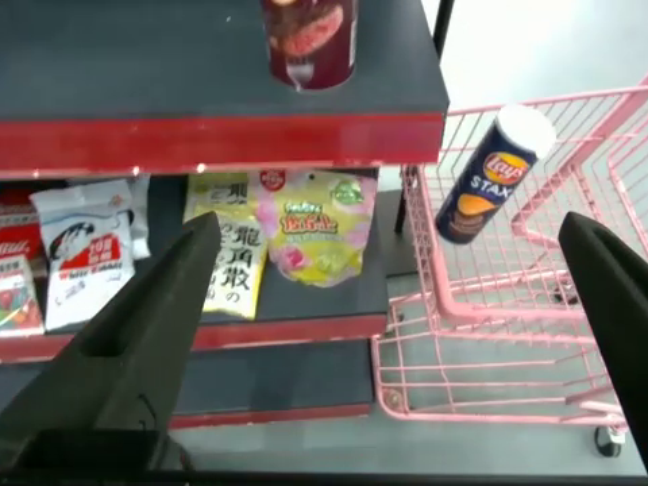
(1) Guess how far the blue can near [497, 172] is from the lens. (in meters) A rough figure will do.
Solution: Its depth is about 0.51 meters.
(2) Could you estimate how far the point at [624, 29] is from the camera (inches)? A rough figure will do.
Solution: About 79 inches from the camera.
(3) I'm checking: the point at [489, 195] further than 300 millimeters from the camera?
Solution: yes
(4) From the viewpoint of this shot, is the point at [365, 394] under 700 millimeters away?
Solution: no
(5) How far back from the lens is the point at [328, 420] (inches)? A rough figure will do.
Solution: 43 inches, roughly.
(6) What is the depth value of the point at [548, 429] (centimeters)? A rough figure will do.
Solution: 107 centimeters.
